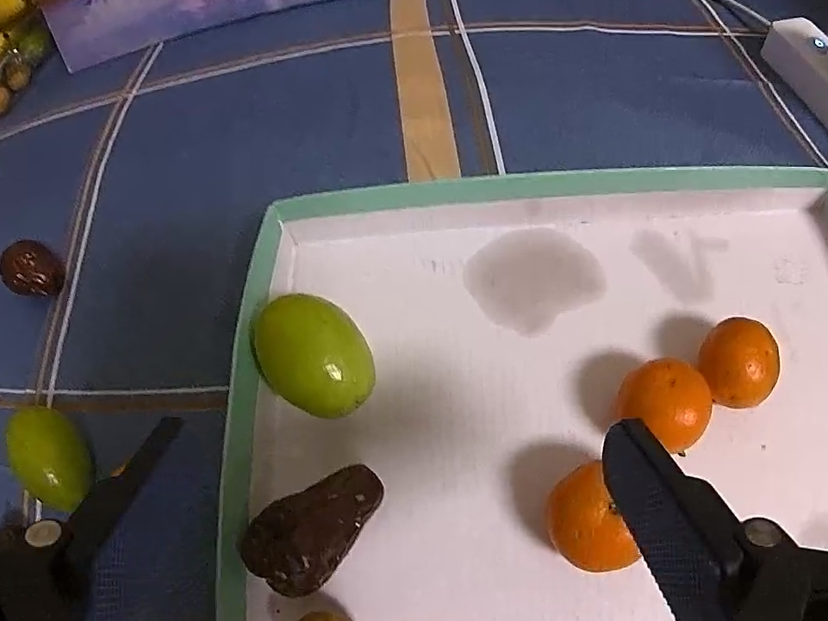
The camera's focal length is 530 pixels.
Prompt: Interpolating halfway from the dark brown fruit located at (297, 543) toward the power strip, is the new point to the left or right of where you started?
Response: right

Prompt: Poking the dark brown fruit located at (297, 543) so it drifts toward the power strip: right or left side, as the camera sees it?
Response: left

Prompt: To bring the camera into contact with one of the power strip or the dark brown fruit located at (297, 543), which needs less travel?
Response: the dark brown fruit

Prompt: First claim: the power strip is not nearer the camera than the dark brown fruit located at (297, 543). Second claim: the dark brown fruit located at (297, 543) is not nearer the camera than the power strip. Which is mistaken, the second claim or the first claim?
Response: the second claim

